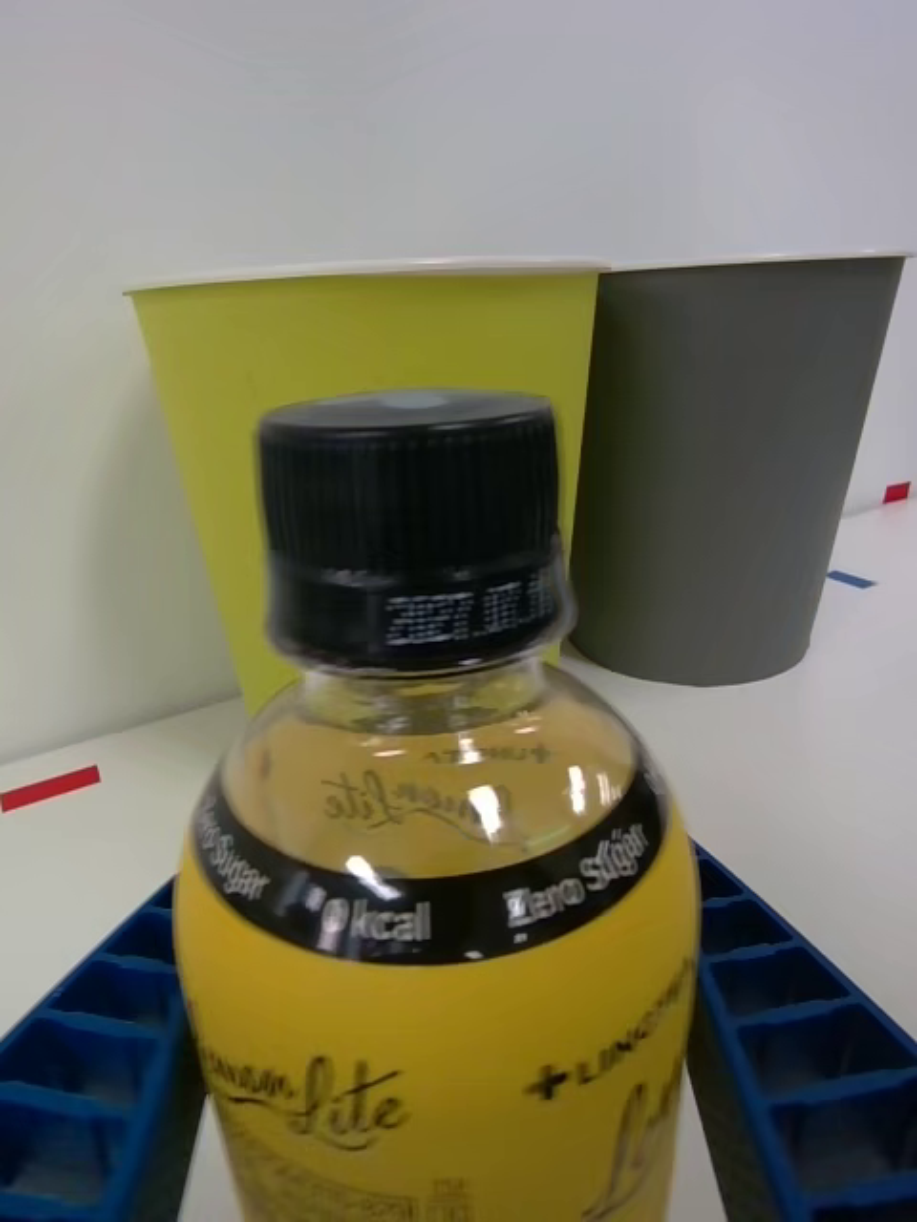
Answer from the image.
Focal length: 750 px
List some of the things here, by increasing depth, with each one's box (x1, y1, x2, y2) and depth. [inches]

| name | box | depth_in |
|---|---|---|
| yellow-green bucket | [128, 260, 598, 710] | 10.2 |
| dark gray bucket | [571, 256, 904, 685] | 14.7 |
| red tape strip | [0, 766, 101, 813] | 14.9 |
| blue tape strip | [827, 569, 877, 590] | 23.7 |

